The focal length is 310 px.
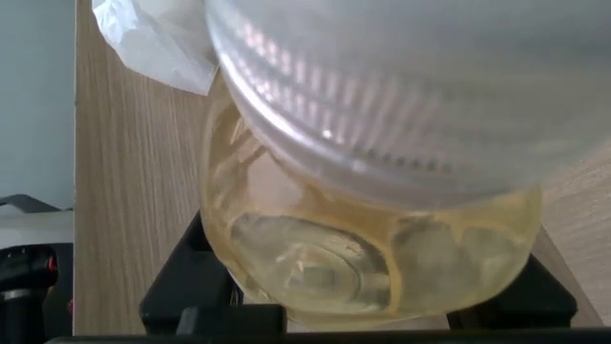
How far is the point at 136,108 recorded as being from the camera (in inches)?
10.74

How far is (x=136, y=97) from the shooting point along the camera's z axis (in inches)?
10.95

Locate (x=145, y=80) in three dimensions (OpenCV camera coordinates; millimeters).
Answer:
(-149, -85, 290)

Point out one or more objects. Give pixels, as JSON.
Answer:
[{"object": "bottle", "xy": [371, 220]}]

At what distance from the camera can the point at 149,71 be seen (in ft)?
0.94

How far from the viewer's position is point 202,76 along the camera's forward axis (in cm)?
27.3

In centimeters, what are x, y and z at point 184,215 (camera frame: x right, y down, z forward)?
(-9.2, 3.4, 23.8)

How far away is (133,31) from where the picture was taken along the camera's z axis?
0.26m

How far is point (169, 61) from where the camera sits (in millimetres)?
272

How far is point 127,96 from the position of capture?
27.5 centimetres

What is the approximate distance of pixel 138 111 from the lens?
0.27m
